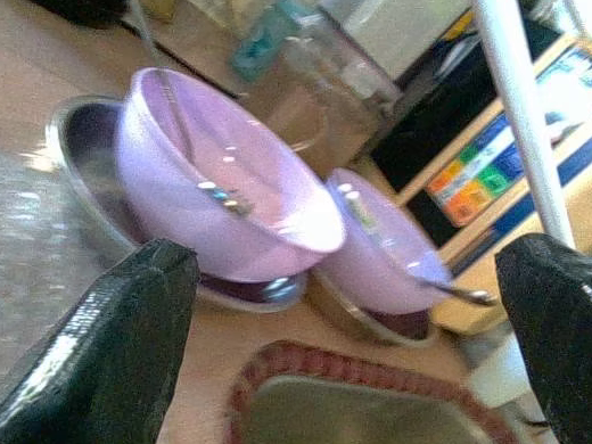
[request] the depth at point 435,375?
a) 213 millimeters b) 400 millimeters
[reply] b)
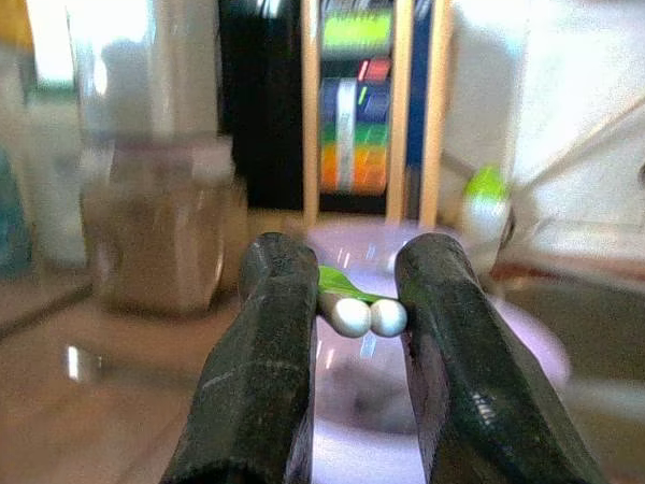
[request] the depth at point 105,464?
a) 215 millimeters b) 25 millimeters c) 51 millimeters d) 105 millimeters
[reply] a)
